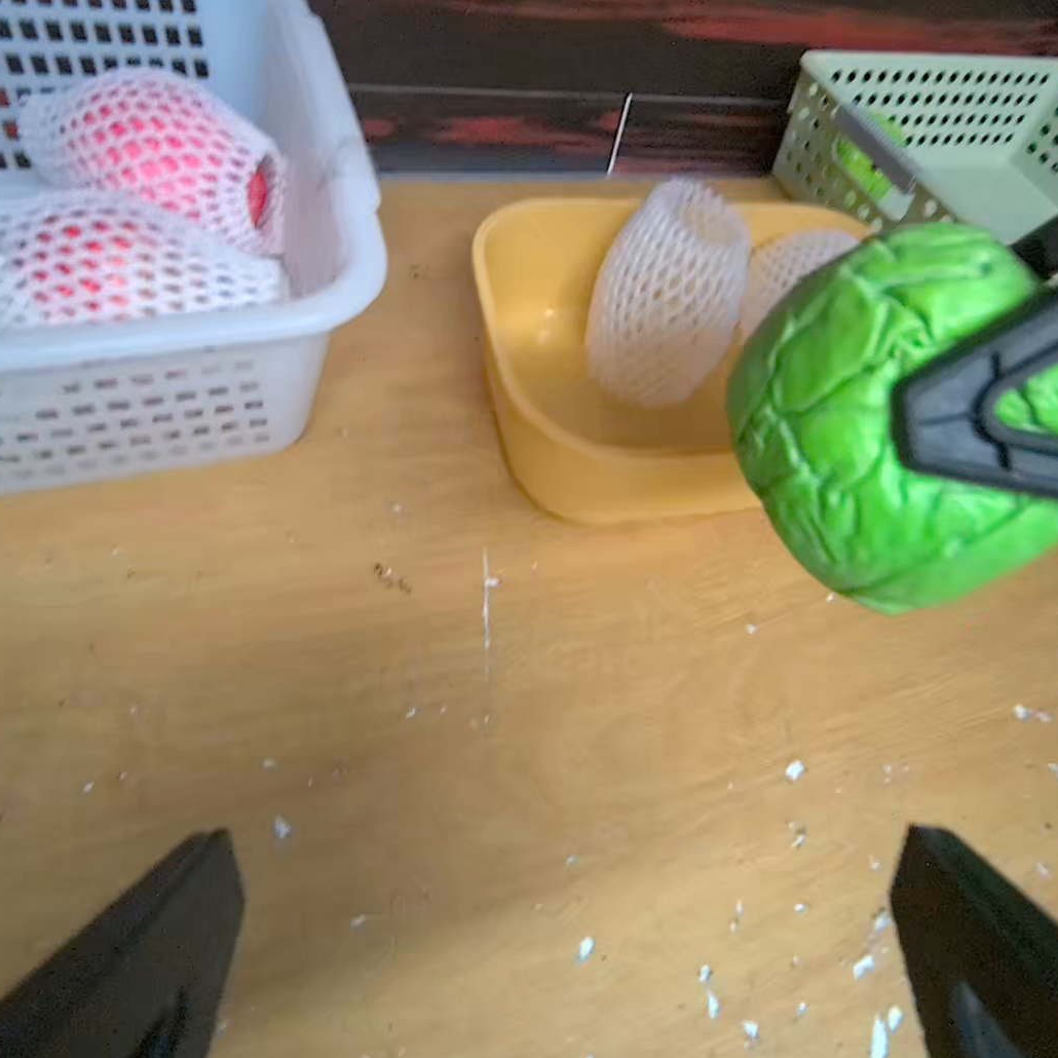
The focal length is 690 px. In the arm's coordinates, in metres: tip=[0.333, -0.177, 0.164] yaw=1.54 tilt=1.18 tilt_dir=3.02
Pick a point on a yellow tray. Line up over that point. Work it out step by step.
Yellow tray: pixel (608, 461)
Going straight down, the gripper lands at: (453, 993)
Gap right in the image ~ 0.040 m
Gap up in the image ~ 0.153 m
Image right, in the arm's axes = (cos(yaw), sin(yaw)) = (cos(1.54), sin(1.54)) = (0.031, 1.000)
Image up, in the arm's axes = (-sin(yaw), cos(yaw)) = (-1.000, 0.031)
Move = gap right * image right + gap up * image up = 0.040 * (0.031, 1.000) + 0.153 * (-1.000, 0.031) = (-0.152, 0.045) m
New position = tip + move = (0.333, -0.177) + (-0.152, 0.045) = (0.181, -0.132) m
Distance to move = sqrt((-0.152)**2 + 0.045**2) = 0.159 m
Lined up to begin with (within 0.02 m)? 0.159 >= 0.02, so no
